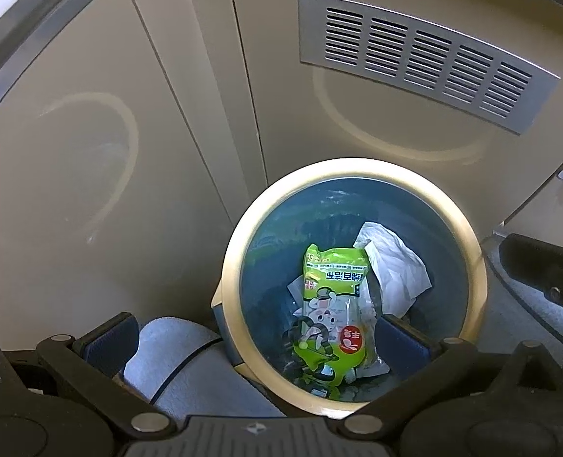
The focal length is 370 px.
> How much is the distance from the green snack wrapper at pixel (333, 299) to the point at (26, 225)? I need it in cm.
~42.9cm.
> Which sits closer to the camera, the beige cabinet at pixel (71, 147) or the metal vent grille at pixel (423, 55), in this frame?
The beige cabinet.
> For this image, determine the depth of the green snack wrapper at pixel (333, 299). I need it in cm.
~53.6cm.
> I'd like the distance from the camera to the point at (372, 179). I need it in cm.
~42.2cm.
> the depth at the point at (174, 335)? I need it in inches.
~14.3in.
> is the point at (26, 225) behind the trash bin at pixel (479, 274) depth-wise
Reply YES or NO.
NO.
